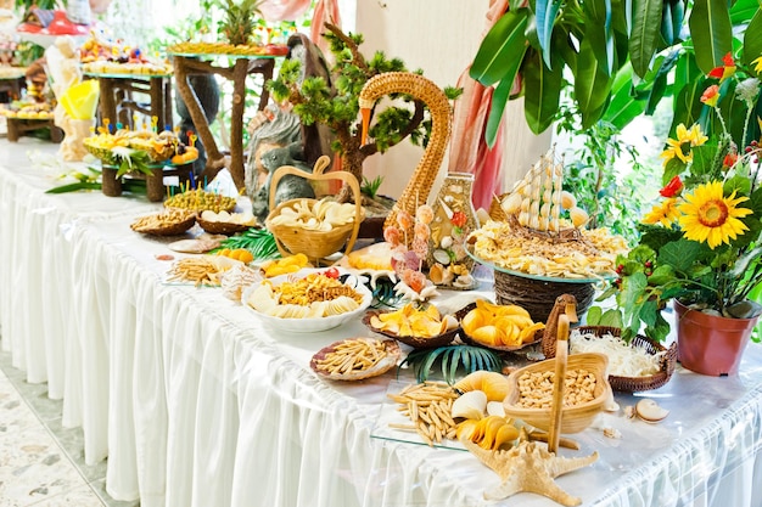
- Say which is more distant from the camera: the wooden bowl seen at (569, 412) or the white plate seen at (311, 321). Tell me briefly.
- The white plate, by depth.
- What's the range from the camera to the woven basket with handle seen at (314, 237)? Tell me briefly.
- 2.8 meters, roughly.
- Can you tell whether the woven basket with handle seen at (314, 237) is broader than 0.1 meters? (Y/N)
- Y
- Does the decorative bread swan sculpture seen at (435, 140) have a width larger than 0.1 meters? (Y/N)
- Y
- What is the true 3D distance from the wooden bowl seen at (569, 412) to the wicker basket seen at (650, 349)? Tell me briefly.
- Best guess: 0.4 meters.
